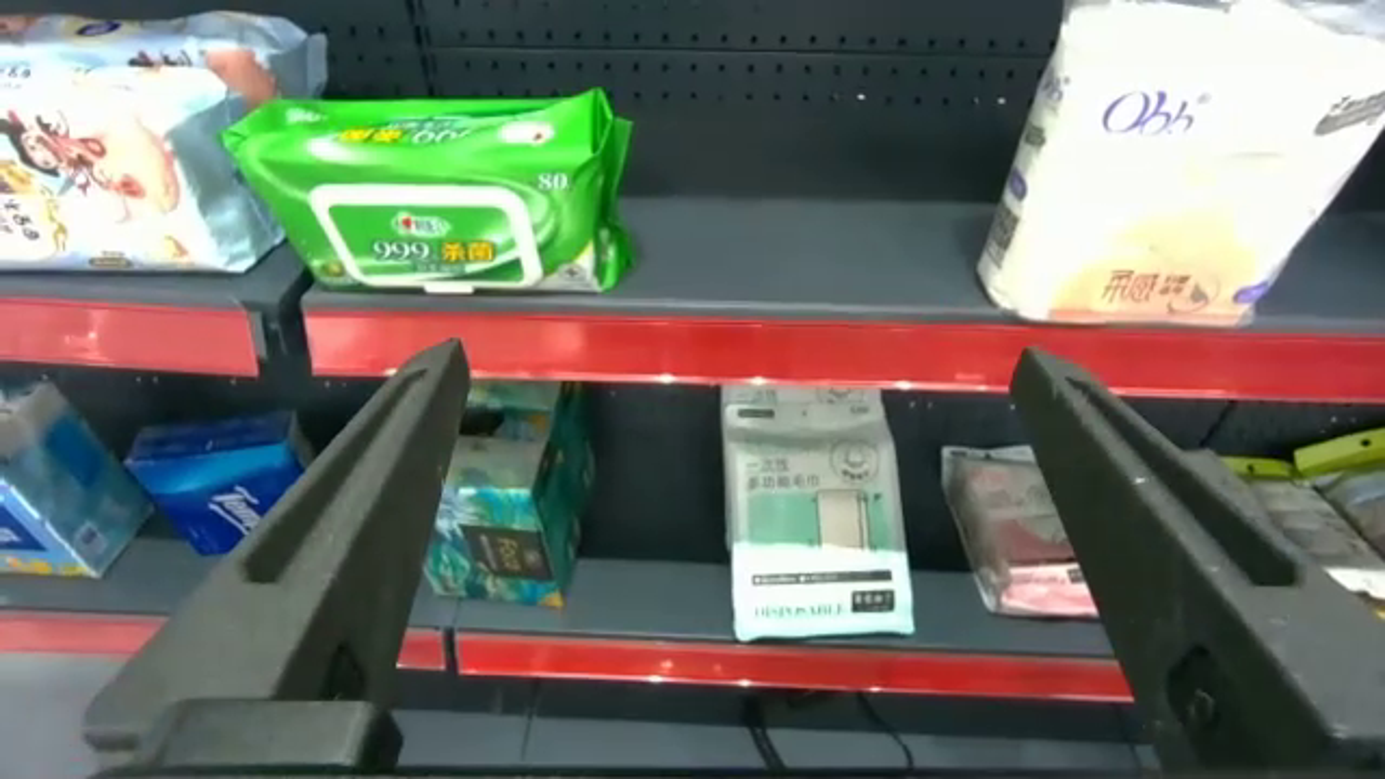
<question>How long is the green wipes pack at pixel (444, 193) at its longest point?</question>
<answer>Around 186 mm.</answer>
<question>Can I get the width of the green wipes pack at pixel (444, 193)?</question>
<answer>Around 103 mm.</answer>
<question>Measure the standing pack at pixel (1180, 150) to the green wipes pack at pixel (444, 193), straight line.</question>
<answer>Around 363 mm.</answer>
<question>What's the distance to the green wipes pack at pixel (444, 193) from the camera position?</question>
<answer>Around 364 mm.</answer>
